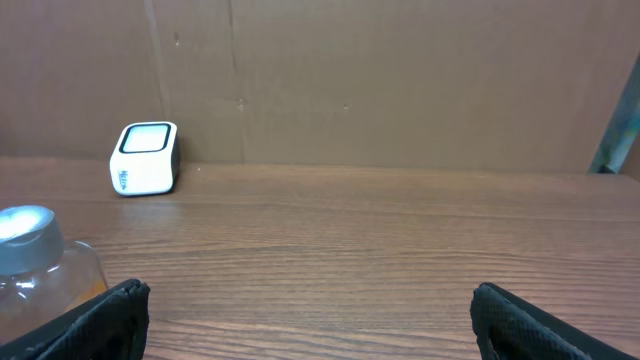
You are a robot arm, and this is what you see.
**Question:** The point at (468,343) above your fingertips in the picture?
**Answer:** no

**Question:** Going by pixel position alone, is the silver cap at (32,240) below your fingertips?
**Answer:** no

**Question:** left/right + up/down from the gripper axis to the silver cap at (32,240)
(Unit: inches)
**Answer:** left 5.8 in, down 1.0 in

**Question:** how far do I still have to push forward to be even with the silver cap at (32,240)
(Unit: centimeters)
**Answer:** 6.4 cm

